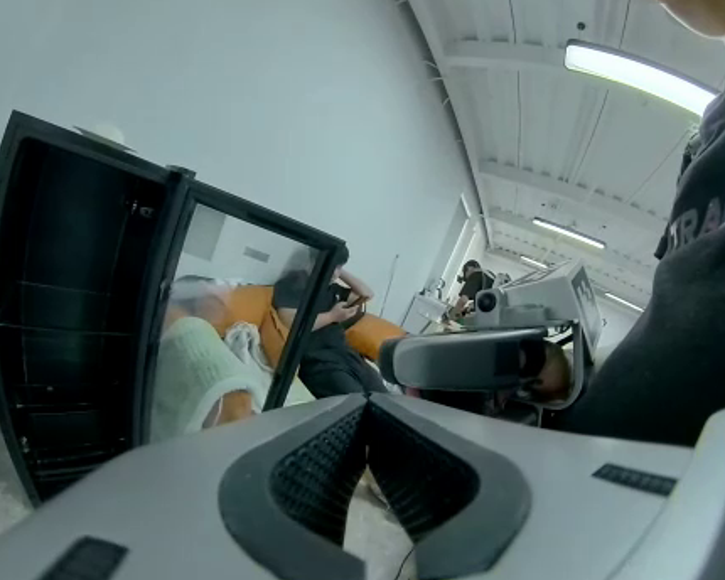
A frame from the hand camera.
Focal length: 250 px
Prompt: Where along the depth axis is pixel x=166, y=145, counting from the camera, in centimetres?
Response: Approximately 70.5 centimetres

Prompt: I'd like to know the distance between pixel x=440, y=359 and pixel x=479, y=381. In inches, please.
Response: Approximately 1.0 inches

